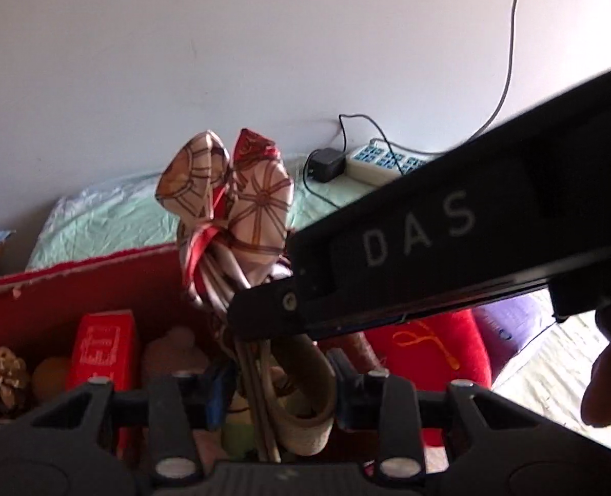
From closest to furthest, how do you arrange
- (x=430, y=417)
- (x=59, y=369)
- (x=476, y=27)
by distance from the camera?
(x=430, y=417) → (x=59, y=369) → (x=476, y=27)

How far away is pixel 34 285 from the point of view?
0.743ft

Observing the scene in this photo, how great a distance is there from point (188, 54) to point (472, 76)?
0.558 metres

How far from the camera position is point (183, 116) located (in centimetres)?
58.1

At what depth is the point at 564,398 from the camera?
0.299m

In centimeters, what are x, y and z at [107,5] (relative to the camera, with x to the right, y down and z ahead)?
(-29.4, -37.3, 43.4)

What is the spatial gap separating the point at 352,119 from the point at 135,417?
668mm

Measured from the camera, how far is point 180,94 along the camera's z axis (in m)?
0.559

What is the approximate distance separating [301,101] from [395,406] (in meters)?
0.619

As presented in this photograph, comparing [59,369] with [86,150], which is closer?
[59,369]

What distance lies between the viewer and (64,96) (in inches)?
19.25

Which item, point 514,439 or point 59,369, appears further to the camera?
point 59,369

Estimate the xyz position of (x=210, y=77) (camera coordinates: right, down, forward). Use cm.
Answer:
(-15.0, -27.7, 55.9)

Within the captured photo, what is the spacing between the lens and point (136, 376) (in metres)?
0.247

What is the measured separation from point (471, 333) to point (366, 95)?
1.704ft

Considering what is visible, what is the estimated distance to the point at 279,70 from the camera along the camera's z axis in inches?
23.06

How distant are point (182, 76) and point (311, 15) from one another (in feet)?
0.756

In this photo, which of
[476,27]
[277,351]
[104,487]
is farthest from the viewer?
[476,27]

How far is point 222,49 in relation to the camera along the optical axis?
538 mm

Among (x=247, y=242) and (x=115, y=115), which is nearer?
(x=247, y=242)

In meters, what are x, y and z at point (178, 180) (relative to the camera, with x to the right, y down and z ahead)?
(-0.052, -0.029, 0.151)

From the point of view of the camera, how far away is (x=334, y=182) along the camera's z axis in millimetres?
627
